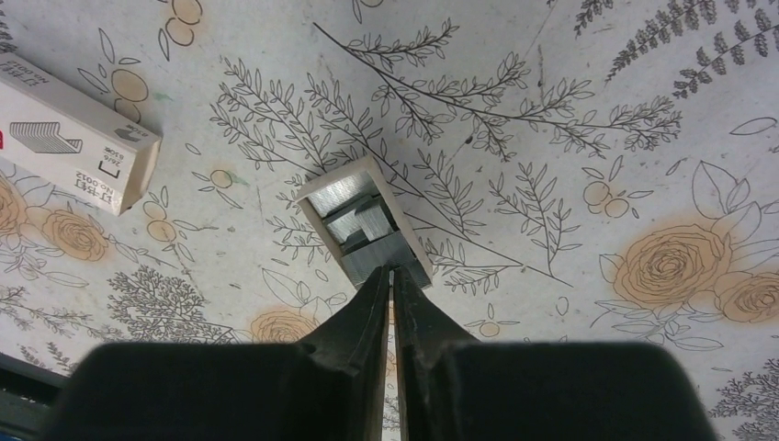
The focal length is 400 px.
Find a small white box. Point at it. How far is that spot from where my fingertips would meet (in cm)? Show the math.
Where the fingertips would meet: at (391, 274), depth ≈ 14.9 cm
Small white box: at (69, 140), depth ≈ 13.3 cm
Ahead = object depth − fingertip depth = 13.3 − 14.9 = -1.6 cm
Right of the fingertips ≈ -10.9 cm
Down from the fingertips ≈ -4.7 cm
Distance = √(ahead² + right² + down²) = √((-1.6)² + (-10.9)² + (-4.7)²) = 12.0 cm
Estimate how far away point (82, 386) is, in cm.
3.2
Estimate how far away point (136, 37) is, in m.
0.13
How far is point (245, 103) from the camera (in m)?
0.14
